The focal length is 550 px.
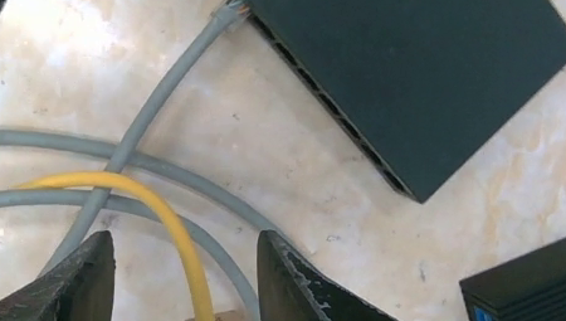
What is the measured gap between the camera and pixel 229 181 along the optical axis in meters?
0.247

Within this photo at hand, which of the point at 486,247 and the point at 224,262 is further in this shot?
the point at 486,247

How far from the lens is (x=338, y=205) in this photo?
0.868 feet

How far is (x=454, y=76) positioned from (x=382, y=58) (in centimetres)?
3.4

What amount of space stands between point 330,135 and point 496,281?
111 millimetres

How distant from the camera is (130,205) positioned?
22.8 cm

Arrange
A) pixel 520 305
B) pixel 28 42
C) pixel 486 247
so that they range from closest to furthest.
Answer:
pixel 28 42, pixel 520 305, pixel 486 247

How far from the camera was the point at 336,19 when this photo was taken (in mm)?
225

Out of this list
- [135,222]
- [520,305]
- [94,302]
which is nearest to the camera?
[94,302]

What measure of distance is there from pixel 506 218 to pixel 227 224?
0.143 m

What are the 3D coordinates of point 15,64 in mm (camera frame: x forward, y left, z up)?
(213, 111, 40)

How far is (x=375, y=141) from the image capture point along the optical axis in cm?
23.8

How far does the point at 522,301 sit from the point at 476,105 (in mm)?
96

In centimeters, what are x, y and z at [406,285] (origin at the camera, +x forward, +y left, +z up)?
(28.2, -6.0, -6.2)

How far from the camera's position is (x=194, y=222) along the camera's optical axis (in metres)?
0.243

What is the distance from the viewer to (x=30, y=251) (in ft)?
0.738

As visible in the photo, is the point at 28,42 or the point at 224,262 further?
the point at 224,262

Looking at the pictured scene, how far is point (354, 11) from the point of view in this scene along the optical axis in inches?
8.94

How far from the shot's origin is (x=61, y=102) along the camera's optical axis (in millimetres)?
220

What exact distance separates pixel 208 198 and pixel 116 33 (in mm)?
83

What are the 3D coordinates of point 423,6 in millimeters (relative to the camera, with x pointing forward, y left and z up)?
(235, -56, 63)
